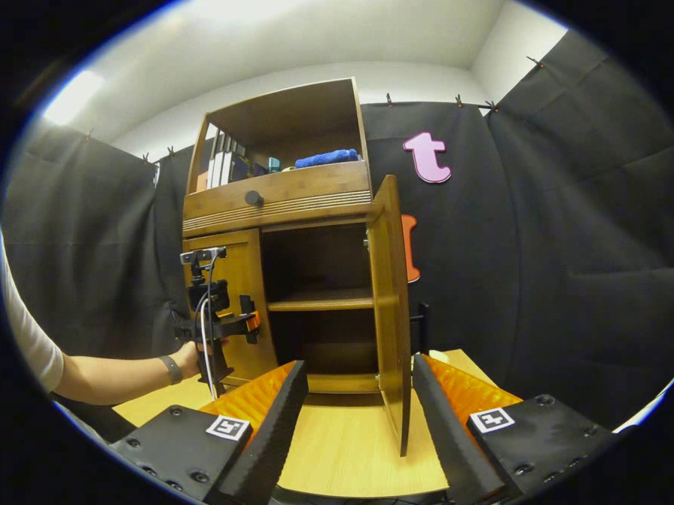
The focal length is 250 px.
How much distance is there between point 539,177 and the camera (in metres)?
0.71

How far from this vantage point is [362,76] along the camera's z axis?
1181 millimetres

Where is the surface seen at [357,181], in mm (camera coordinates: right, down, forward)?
(48, -198, 570)

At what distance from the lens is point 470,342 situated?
2.904 feet

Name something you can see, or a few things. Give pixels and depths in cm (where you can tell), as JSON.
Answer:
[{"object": "blue cloth", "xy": [327, 159], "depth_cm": 61.6}, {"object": "round knob", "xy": [253, 198], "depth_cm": 57.1}, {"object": "light wooden table", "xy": [350, 448]}, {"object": "shelf", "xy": [320, 301], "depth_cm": 62.9}]

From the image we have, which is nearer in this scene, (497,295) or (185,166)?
(497,295)

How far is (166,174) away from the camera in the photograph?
1255 mm

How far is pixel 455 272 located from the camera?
92.8 cm

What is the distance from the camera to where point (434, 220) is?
957mm

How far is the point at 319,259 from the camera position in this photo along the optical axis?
93.8cm

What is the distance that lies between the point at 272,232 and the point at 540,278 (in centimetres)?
102.9

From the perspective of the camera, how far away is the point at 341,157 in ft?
1.98

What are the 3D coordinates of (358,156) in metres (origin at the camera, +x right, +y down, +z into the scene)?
(0.057, -0.301, 0.618)

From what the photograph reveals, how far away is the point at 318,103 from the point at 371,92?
58.7 centimetres

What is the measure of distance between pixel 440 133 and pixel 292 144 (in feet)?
2.37

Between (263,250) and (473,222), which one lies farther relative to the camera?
(473,222)

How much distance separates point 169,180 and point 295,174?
48.68 inches

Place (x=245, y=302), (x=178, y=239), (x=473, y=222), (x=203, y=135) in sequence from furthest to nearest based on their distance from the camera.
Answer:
(x=178, y=239), (x=473, y=222), (x=203, y=135), (x=245, y=302)
